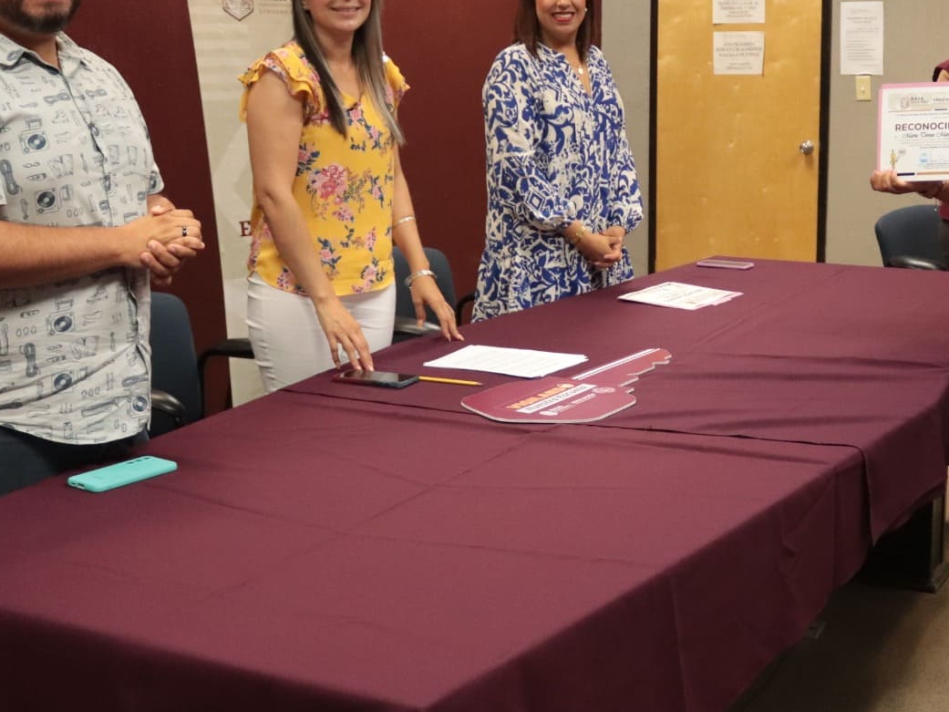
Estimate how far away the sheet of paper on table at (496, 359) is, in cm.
238.9
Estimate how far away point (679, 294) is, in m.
3.13
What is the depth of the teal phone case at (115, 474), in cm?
168.9
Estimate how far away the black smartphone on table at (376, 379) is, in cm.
221.3
